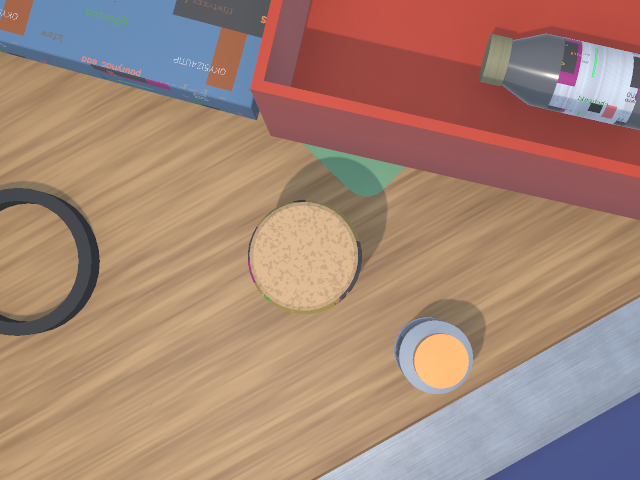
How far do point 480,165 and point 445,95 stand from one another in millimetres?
99

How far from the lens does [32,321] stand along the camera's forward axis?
67.7 centimetres

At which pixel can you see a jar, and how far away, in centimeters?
(304,257), 56.2 centimeters

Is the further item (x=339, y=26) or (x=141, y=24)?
(x=339, y=26)

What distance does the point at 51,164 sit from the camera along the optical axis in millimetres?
704

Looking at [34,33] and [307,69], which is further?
[307,69]

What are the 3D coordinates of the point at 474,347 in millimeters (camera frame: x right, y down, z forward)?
(99, 69, 696)

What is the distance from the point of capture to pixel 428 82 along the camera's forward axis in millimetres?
699

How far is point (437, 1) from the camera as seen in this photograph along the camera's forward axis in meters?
0.701

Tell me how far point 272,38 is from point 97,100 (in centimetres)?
21.1

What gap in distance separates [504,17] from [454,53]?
0.040 metres

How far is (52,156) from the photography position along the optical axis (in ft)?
2.312

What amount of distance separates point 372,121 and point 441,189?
16.6 cm

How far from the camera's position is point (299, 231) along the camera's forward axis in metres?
0.563

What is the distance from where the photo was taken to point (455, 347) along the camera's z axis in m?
0.601

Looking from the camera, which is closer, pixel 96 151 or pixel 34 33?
pixel 34 33

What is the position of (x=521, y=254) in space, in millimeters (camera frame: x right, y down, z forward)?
(129, 9, 698)

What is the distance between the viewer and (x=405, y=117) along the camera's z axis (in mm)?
531
